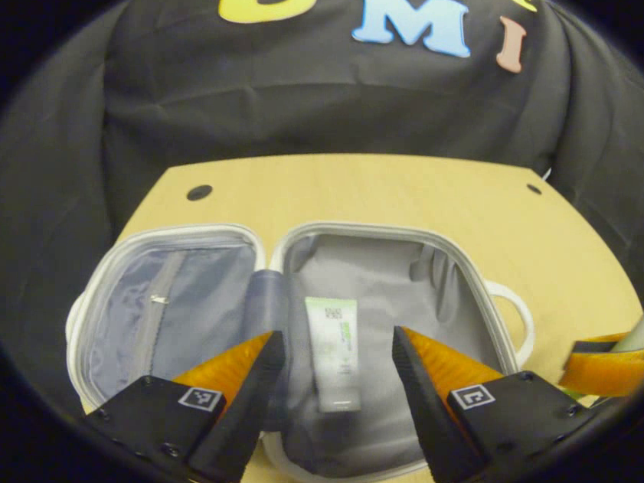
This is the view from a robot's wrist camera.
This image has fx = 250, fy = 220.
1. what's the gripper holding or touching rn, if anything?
It isn't holding anything; the fingers are open.
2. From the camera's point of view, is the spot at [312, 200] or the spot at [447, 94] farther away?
The spot at [447, 94]
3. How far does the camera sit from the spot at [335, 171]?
57.5 centimetres
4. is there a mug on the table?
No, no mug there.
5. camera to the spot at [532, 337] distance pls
23.6 centimetres
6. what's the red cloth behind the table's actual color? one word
Black
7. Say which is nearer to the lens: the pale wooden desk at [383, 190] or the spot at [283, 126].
The pale wooden desk at [383, 190]
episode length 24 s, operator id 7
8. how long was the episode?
24 s
